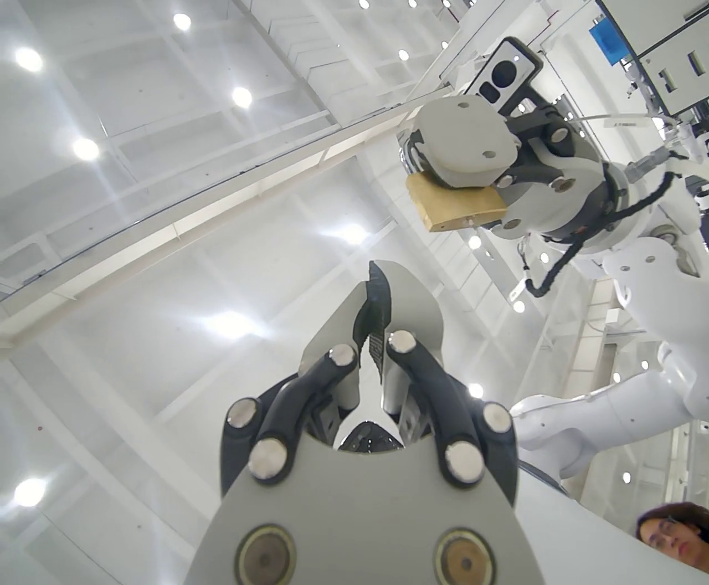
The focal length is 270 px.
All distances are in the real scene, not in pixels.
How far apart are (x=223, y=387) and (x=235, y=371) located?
0.17m

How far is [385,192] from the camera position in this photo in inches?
135.80

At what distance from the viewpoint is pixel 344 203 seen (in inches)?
133.29

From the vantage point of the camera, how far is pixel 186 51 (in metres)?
2.84

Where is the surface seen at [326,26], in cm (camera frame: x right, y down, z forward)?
(-46.5, -367.5, 366.4)

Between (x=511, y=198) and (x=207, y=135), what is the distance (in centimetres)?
343.3

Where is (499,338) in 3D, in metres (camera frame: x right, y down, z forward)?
(2.147, 0.903, 3.941)

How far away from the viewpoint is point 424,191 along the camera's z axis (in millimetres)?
132

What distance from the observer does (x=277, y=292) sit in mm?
2772

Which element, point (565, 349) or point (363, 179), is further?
point (565, 349)

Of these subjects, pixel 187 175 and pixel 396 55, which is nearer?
pixel 187 175

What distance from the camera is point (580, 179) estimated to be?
0.498 feet

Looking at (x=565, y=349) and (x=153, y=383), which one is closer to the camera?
(x=153, y=383)

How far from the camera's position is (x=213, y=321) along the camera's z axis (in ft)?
7.99

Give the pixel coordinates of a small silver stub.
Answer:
(469,220)

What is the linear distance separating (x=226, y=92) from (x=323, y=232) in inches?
78.30

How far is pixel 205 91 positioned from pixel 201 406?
3.32m

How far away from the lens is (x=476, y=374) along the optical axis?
11.804 feet
